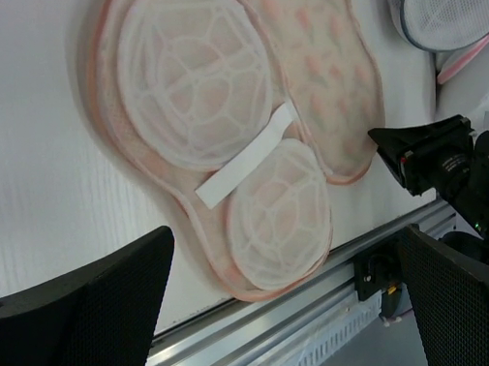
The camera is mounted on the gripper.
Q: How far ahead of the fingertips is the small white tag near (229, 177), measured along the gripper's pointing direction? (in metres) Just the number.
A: 0.139
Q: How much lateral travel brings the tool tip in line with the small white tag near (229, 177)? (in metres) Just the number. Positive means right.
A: -0.052
